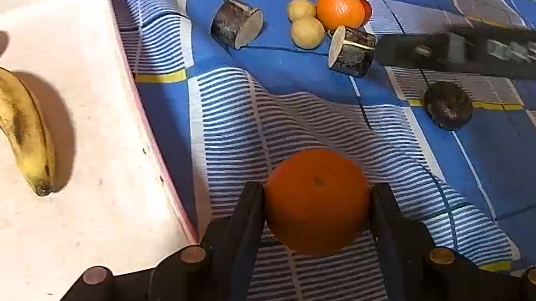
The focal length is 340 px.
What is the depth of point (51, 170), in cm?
12.1
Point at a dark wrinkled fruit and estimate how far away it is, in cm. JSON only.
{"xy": [447, 102], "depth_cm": 24.6}
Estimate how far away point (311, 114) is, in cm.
20.8
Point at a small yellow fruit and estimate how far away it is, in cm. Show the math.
Pixel: (307, 31)
Edges: (290, 33), (324, 33)
Span in the image = 324 − 290 = 34 px
Actual span ≈ 2.6 cm
Distance = focal length × actual span / span in the image = 340 × 2.6 / 34 = 26.0 cm
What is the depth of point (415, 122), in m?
0.247
